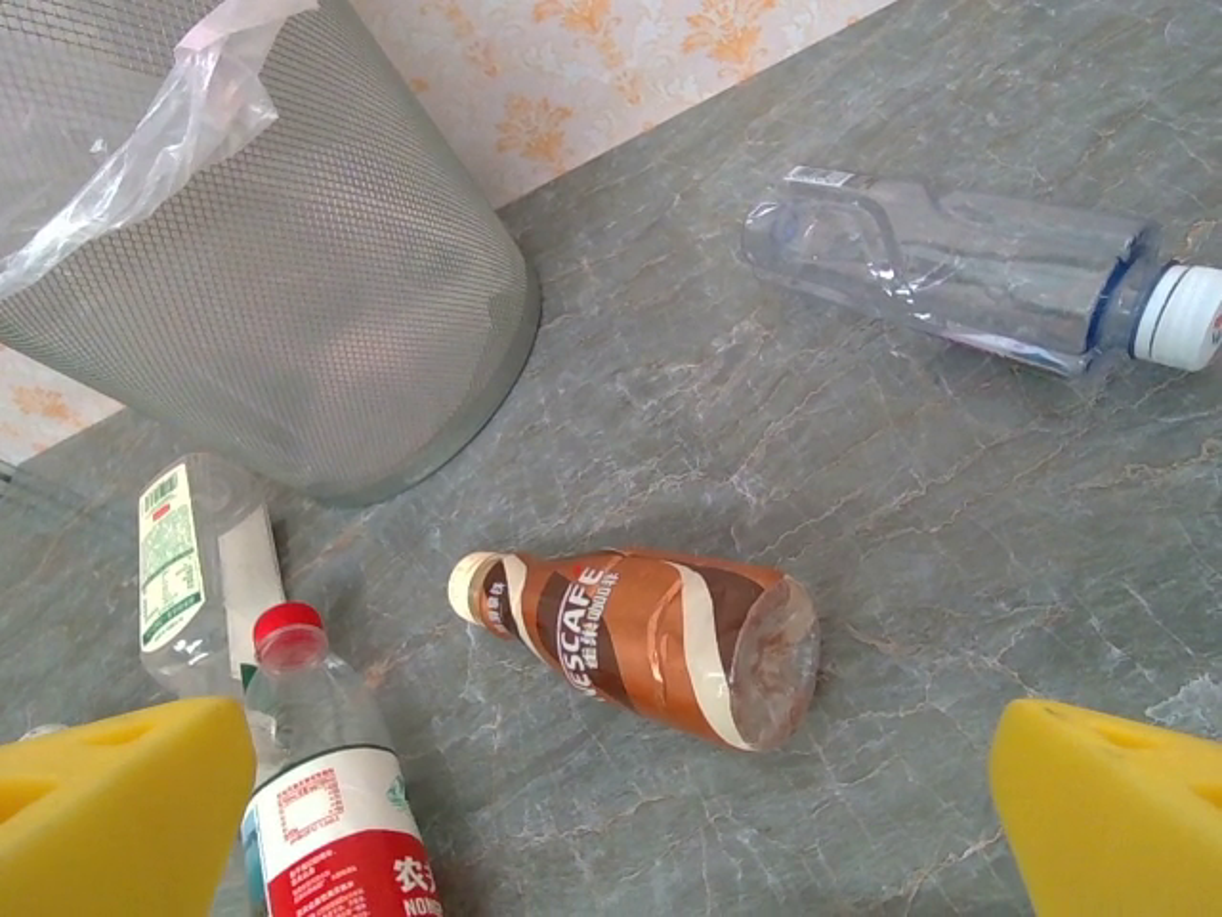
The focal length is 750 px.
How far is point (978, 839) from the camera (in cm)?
22.0
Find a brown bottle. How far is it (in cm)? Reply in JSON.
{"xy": [640, 646], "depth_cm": 24.0}
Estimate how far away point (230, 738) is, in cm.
9.0
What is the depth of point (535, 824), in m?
0.290
